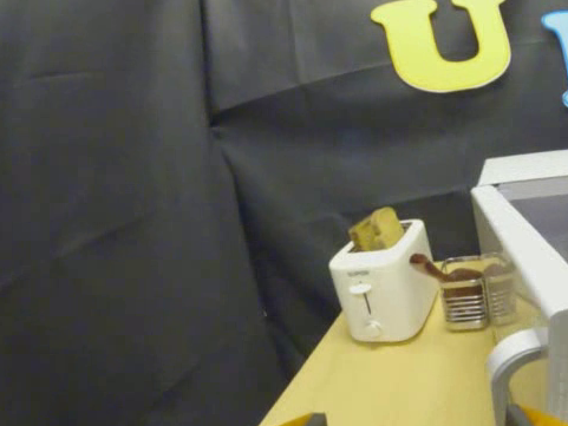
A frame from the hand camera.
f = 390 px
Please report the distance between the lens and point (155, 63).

About 88.5 centimetres

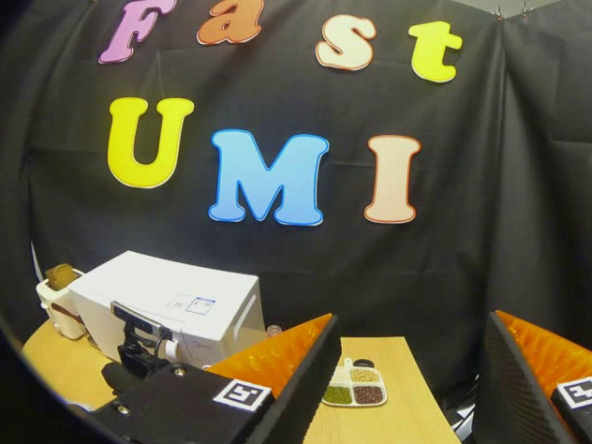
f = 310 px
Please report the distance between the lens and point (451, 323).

About 85.1 centimetres

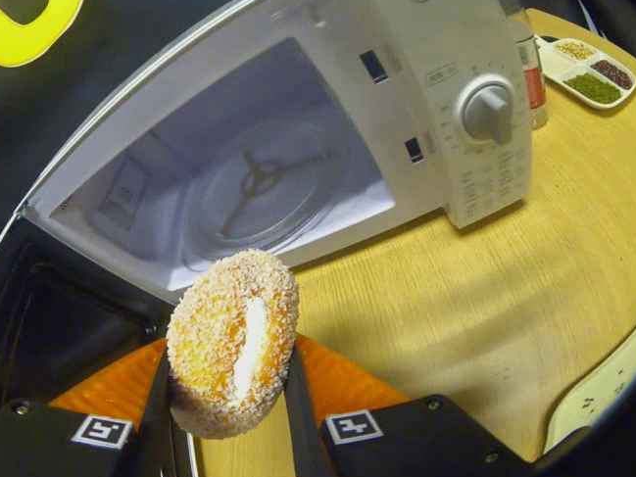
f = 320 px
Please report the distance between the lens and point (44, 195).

About 19.4 centimetres

